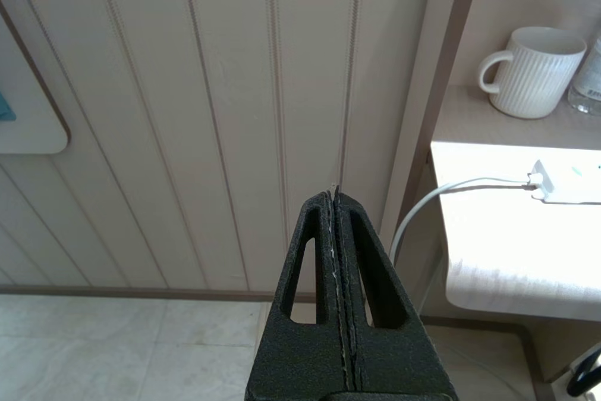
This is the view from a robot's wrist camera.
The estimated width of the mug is 3.9 inches.
